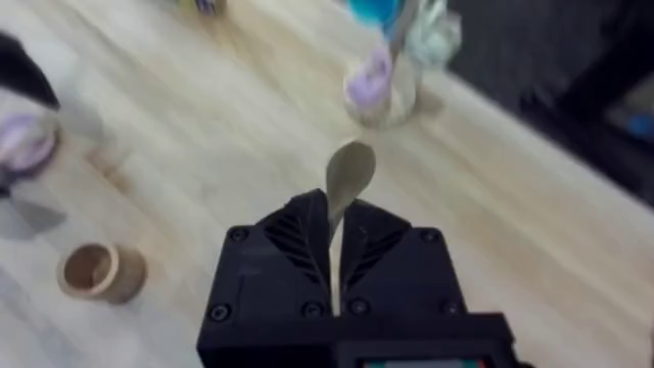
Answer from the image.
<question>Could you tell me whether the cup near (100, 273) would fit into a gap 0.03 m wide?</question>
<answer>No</answer>
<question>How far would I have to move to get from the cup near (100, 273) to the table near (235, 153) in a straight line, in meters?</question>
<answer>From the cup near (100, 273) to the table near (235, 153) it is 0.197 m.</answer>
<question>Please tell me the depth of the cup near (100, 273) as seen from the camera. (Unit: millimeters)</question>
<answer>From the viewpoint of this photo, the cup near (100, 273) is 389 mm away.</answer>
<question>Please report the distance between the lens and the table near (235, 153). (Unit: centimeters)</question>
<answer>The distance between the lens and the table near (235, 153) is 47.7 cm.</answer>
